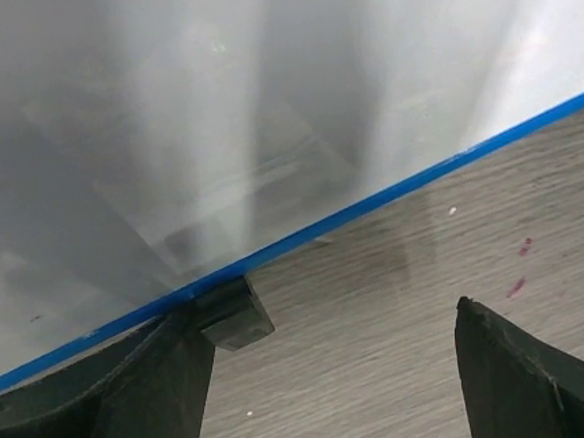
[request] Which is nearer in depth, the surface at (192,304) or the surface at (309,354)?
[reply] the surface at (192,304)
[request] Range to the surface at (225,363)? Answer in cm.
[reply] about 16.6 cm
[request] farther from camera: the surface at (486,181) or the surface at (317,227)?
[reply] the surface at (486,181)
[request] Compute the depth of the surface at (121,304) in camera coordinates. Answer in cm.
[reply] about 13.2 cm
